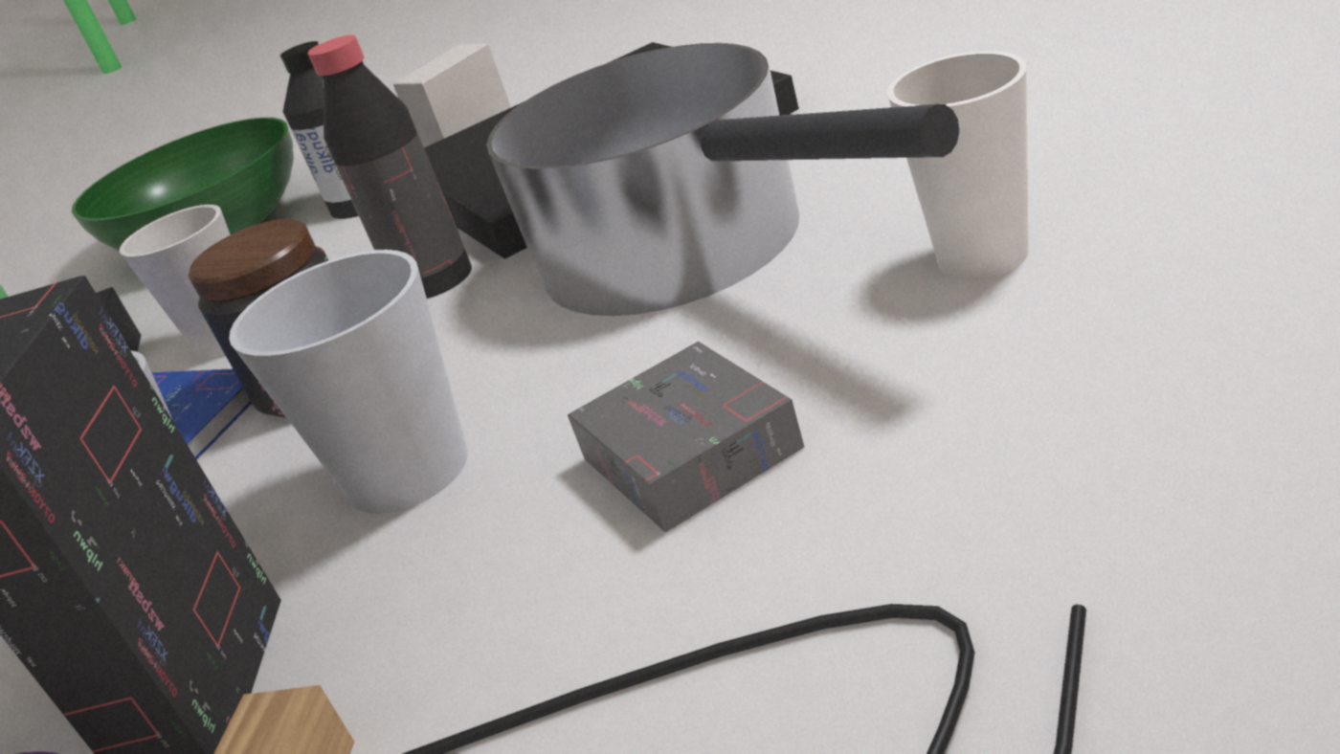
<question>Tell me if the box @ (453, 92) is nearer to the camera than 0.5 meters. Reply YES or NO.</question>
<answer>NO</answer>
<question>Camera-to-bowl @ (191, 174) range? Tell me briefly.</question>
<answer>Estimated at 1.047 meters.</answer>
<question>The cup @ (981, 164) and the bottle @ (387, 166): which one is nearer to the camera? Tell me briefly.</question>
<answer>Going with the cup.</answer>
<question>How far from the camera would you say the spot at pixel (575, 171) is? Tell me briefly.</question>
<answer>About 0.636 meters.</answer>
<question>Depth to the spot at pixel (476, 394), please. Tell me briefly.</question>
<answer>Its depth is about 0.657 meters.</answer>
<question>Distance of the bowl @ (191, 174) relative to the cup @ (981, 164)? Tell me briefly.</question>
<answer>The distance is about 0.741 meters.</answer>
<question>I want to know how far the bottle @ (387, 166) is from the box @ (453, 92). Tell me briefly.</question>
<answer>Straight line: 0.263 meters.</answer>
